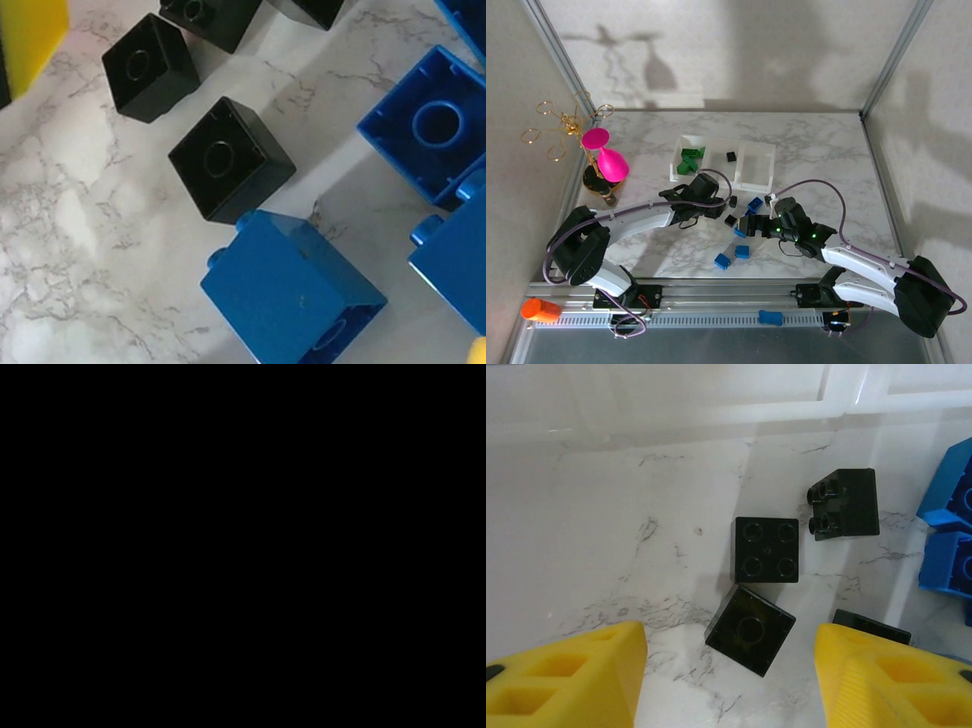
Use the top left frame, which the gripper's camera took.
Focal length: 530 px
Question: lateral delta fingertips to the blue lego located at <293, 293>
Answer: Right: 0.024 m

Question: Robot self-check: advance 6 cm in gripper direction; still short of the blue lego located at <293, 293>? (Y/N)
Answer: N

